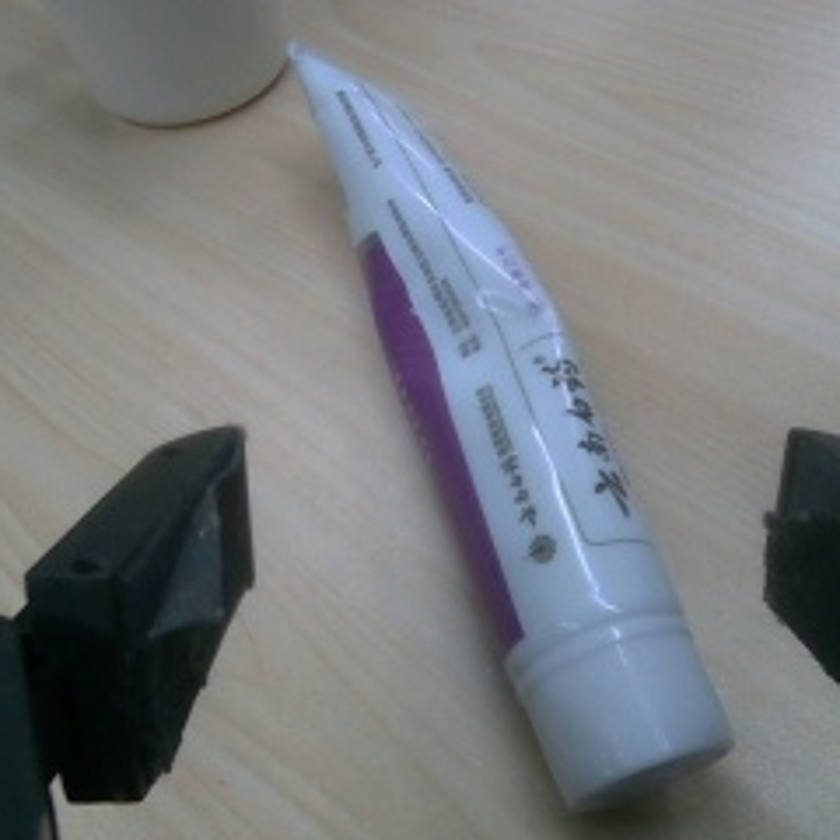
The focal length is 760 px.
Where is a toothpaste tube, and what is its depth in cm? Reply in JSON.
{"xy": [614, 691], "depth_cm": 11.1}
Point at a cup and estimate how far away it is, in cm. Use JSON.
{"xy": [180, 61], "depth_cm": 22.6}
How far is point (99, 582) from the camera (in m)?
0.064
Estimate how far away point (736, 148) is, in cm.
21.3
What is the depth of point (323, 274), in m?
0.202
